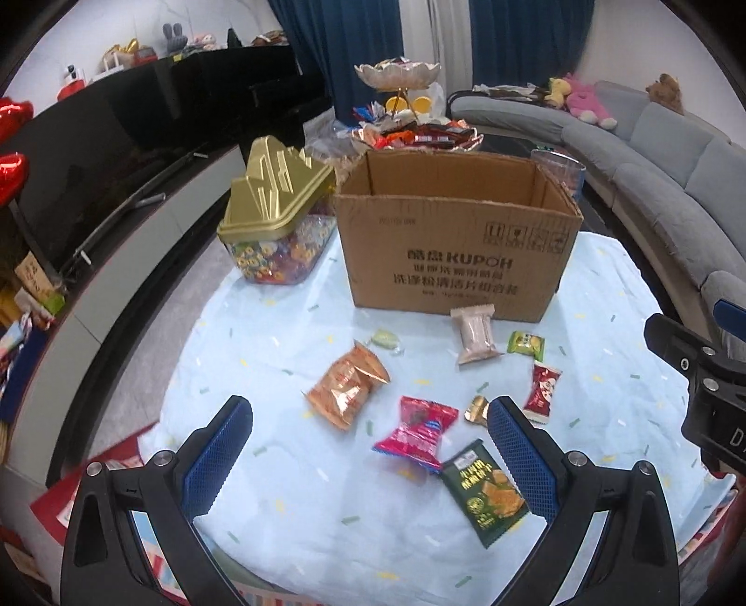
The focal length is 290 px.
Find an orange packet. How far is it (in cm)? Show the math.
Pixel: (348, 389)
Edges: (322, 416), (376, 355)
Span in pixels = √((376 - 322)² + (416 - 355)²) = 81 px
Physical span ≈ 7.6 cm
Distance from the camera = focal length × physical span / span in pixels = 290 × 7.6 / 81 = 27.2 cm
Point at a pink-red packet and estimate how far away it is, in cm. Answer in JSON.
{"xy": [415, 431], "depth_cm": 21.9}
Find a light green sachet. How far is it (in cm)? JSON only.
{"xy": [526, 344], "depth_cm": 27.7}
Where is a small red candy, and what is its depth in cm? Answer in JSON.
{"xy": [541, 392], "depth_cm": 23.5}
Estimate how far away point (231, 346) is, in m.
0.338
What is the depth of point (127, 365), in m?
0.865
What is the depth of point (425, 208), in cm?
22.8
